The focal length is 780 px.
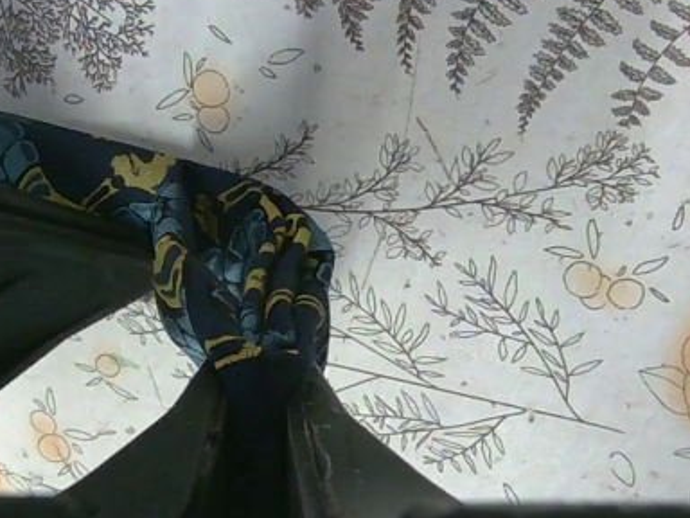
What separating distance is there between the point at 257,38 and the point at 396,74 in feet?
0.117

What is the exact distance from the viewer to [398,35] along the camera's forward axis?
187 mm

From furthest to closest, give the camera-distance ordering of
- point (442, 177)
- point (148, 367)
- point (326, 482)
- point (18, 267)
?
point (148, 367)
point (442, 177)
point (18, 267)
point (326, 482)

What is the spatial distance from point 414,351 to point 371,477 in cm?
13.0

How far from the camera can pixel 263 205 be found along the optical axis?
18.7cm

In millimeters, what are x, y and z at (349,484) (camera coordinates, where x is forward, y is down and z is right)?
(82, 24, 0)

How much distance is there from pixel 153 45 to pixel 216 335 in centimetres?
9.7

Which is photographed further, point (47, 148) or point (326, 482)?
point (47, 148)

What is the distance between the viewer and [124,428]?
0.244 metres

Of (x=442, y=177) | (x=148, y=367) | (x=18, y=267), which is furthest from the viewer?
(x=148, y=367)

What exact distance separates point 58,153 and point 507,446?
0.481ft

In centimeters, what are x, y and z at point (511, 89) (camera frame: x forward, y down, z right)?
(18.6, -3.9, 3.8)

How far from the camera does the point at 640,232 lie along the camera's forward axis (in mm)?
191

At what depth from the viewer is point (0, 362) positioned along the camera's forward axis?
0.183 metres

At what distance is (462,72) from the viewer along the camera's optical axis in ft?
0.613

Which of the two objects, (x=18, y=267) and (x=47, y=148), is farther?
(x=47, y=148)

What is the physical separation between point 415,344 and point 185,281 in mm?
78

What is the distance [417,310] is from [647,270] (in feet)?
0.185

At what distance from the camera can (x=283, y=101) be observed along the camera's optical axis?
0.648 feet

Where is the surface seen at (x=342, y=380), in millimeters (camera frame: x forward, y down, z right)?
(220, 34, -1)

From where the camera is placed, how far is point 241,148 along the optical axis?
0.669 feet

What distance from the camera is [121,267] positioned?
7.48 inches
